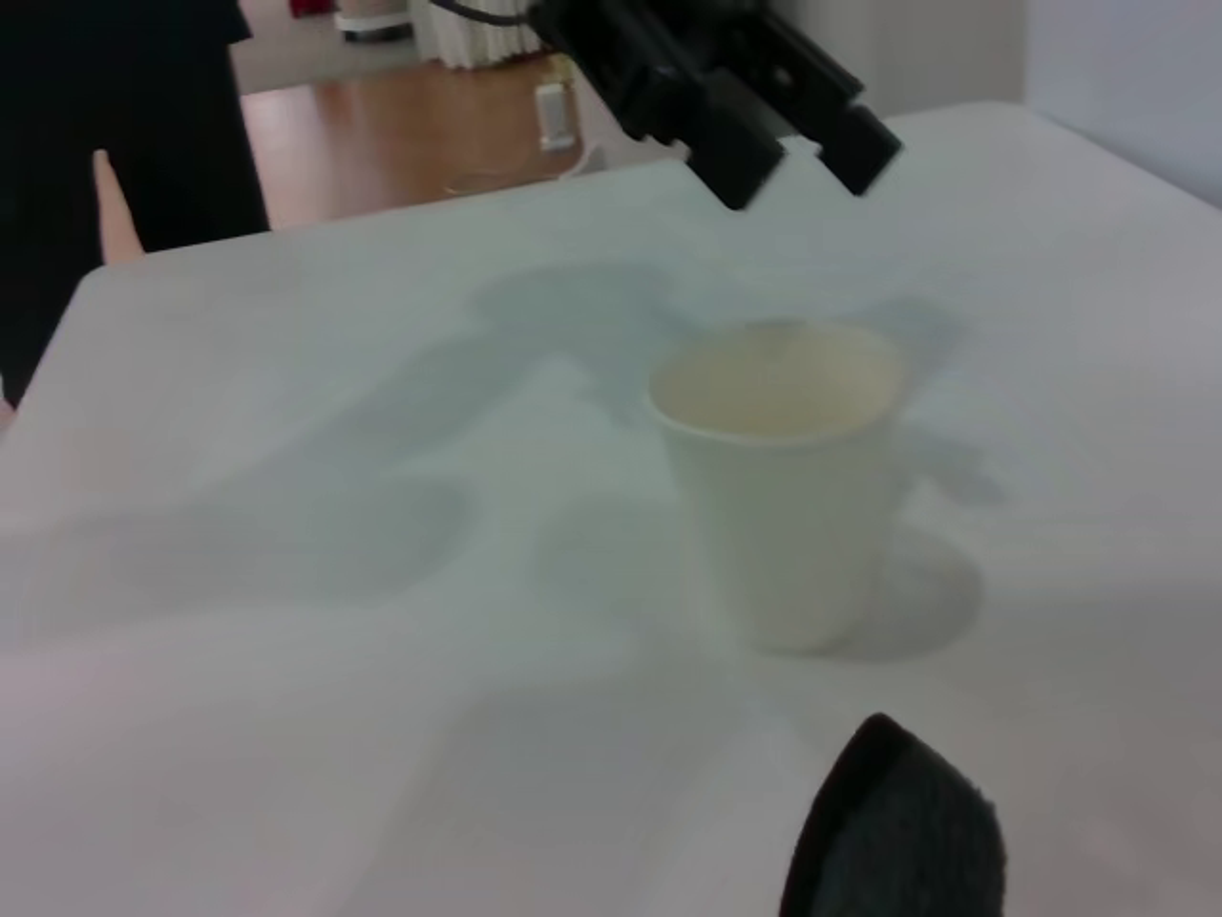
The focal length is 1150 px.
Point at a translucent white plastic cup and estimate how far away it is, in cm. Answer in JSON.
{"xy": [778, 411], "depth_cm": 35.2}
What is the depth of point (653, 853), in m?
0.29
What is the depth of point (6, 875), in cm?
30.9
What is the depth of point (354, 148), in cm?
234.6
